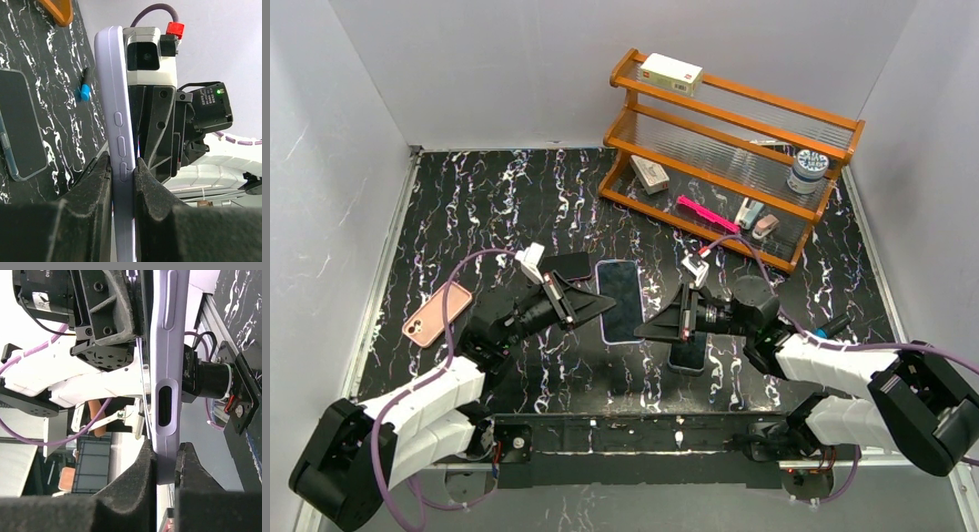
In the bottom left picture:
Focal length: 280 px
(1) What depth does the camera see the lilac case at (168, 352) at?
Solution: 4 in
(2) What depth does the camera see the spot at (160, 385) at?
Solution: 4 in
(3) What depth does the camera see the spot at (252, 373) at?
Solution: 16 in
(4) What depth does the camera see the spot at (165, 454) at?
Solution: 5 in
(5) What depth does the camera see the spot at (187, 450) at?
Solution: 5 in
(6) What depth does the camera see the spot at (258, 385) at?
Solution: 15 in
